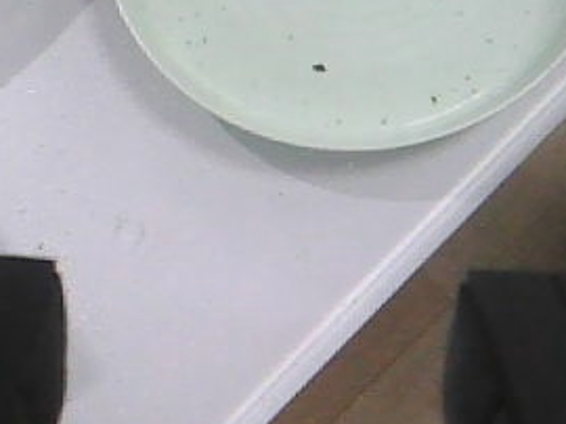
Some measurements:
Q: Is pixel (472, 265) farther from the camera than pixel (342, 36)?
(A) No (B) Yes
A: B
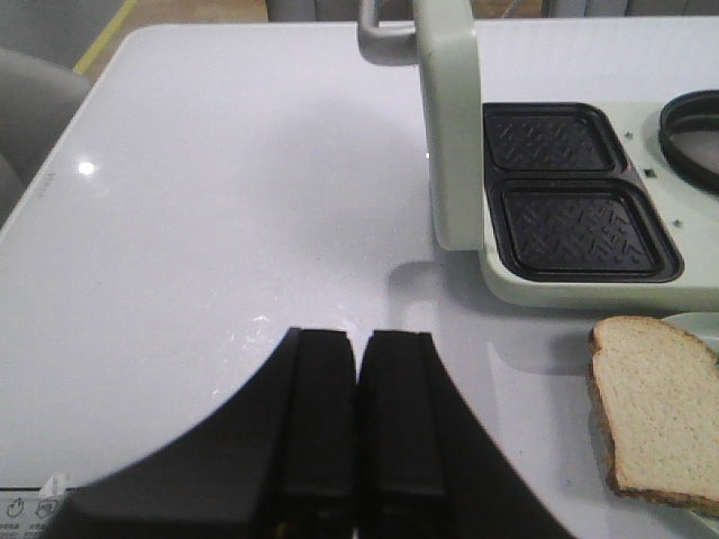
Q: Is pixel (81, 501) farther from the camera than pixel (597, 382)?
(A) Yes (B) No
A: B
